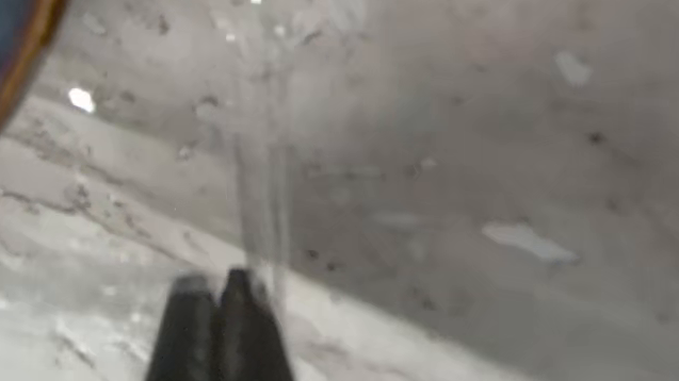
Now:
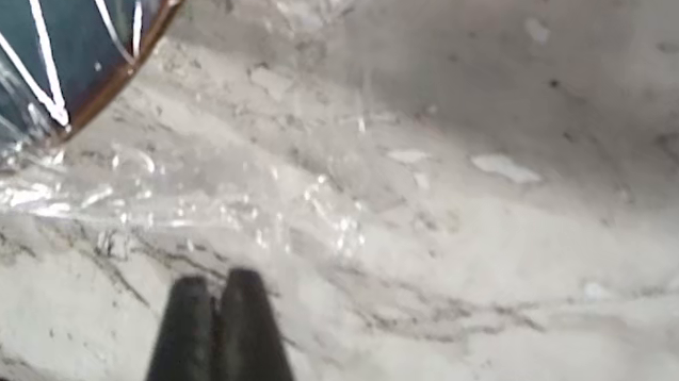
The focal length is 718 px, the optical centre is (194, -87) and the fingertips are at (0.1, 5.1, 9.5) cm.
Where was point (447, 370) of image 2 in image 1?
out of view
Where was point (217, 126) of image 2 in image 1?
[156, 173]
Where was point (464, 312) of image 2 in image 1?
out of view
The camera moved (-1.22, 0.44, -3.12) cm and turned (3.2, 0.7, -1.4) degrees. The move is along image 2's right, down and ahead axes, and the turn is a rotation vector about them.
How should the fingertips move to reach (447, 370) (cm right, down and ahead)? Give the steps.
Match in image 1: out of view, so can't triangulate
Estimated depth ~ 13.3 cm
Right of the camera ~ 4.7 cm
Down from the camera ~ 7.9 cm
Offset = (right, down, depth) - fingertips = (4.7, 7.9, 13.3) - (0.1, 5.1, 9.5) = (4.6, 2.8, 3.8) cm
Would the fingertips close on that exact spot? no
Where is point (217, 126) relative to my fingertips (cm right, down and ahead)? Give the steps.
Match in image 1: (156, 173)
Lens distortion: small
Without the rotation = (156, 173) rotated by (-3.2, -0.7, 1.4) degrees = (139, 218)
Disparity in y = 218 - 126 = 92 px
Pixels from centre = 218 - (-87) = 305 px
Depth = (focal length * move down - pixels from centre * move ahead) / disparity = (718 * 0.44 - 305 * (-3.12)) / 92 = (315.92 - (-951.6)) / 92 = 1267.52 / 92 = 13.8 cm
Right of the camera ~ 0.4 cm
Down from the camera ~ 3.8 cm
Offset = (right, down, depth) - fingertips = (0.4, 3.8, 13.8) - (0.1, 5.1, 9.5) = (0.3, -1.3, 4.3) cm
Would the fingertips close on that exact spot? no
